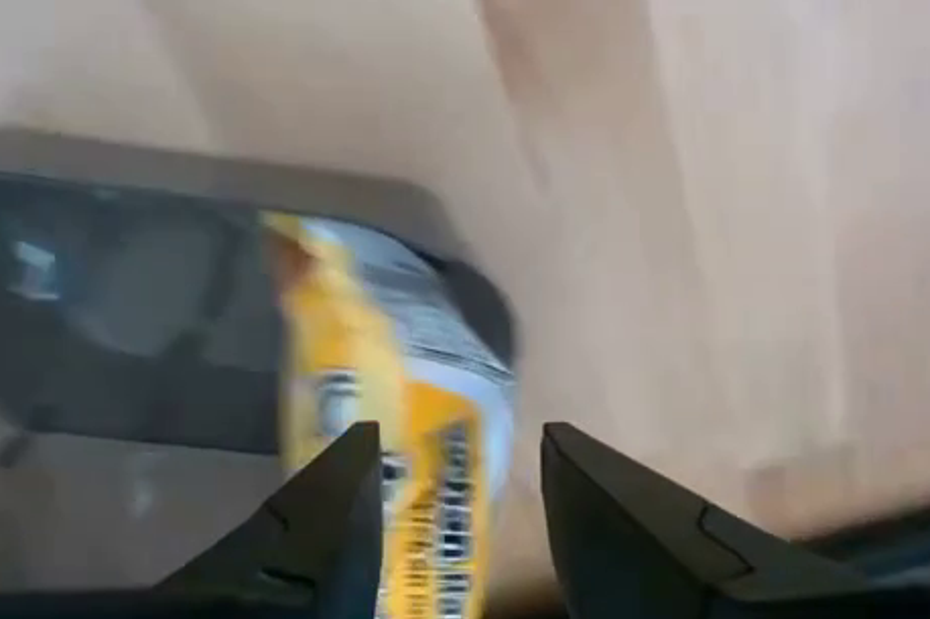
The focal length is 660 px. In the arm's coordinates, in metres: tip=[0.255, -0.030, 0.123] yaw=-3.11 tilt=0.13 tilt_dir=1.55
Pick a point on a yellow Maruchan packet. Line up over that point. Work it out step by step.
Yellow Maruchan packet: at (411, 439)
Spot straight below the gripper: (454, 322)
Error right in the picture ≈ -0.010 m
Error up in the picture ≈ -0.023 m
Picture right, in the arm's axes = (cos(yaw), sin(yaw)) = (cos(-3.11), sin(-3.11)) = (-1.000, -0.032)
Picture up, in the arm's axes = (-sin(yaw), cos(yaw)) = (0.032, -1.000)
Move = error right × picture right + error up × picture up = -0.010 × (-1.000, -0.032) + (-0.023) × (0.032, -1.000) = (0.009, 0.023) m
Goal = tip + move = (0.255, -0.030) + (0.009, 0.023) = (0.264, -0.007) m
Distance to move = √(0.009² + 0.023²) = 0.025 m
Lined up before the move (within 0.02 m)? 0.025 ≥ 0.02, so no
